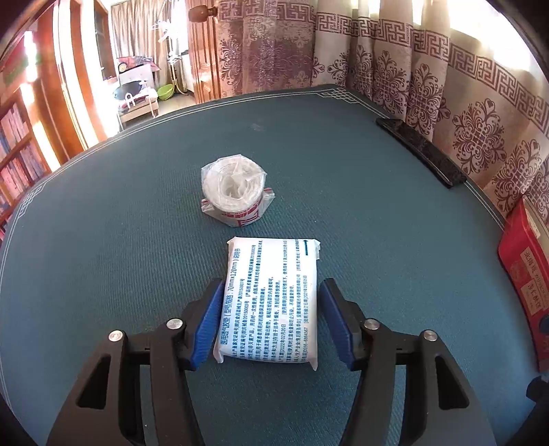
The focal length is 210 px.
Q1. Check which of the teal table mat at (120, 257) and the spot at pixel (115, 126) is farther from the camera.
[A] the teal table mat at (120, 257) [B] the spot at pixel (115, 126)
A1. [B]

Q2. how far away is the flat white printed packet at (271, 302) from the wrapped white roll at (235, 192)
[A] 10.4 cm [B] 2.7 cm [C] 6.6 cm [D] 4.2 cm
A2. [C]

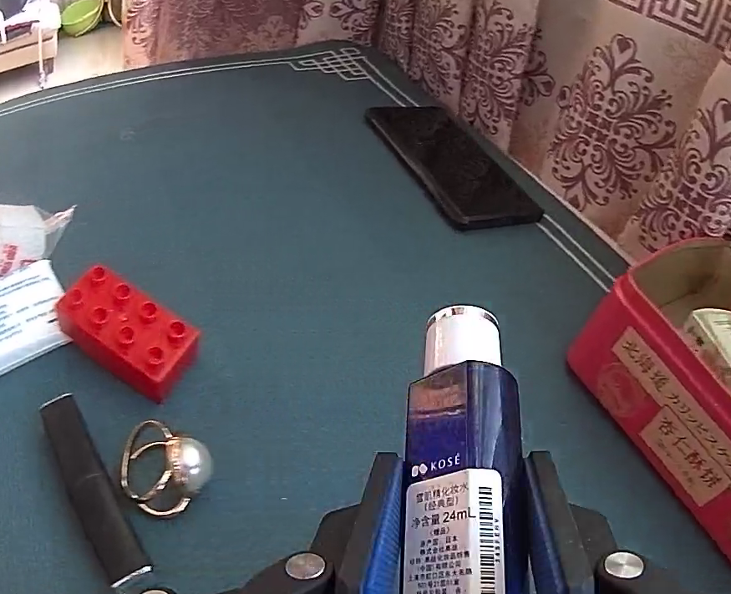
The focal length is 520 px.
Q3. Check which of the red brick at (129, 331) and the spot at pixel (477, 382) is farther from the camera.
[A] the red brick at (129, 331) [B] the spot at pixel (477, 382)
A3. [A]

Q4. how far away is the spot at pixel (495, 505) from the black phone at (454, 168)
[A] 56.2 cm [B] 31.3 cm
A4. [B]

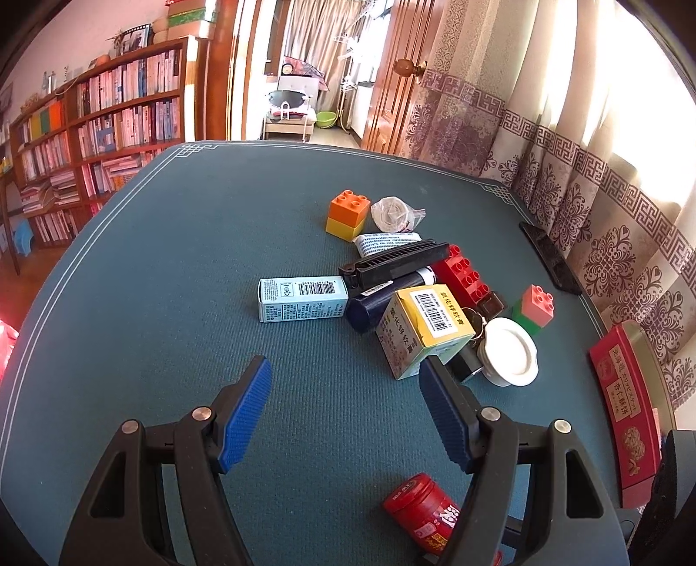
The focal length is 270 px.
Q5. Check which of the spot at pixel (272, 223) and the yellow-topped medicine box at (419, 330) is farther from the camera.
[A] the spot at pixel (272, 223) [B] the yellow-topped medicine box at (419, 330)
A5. [A]

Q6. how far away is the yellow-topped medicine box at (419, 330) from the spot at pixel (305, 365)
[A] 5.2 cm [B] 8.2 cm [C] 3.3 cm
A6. [B]

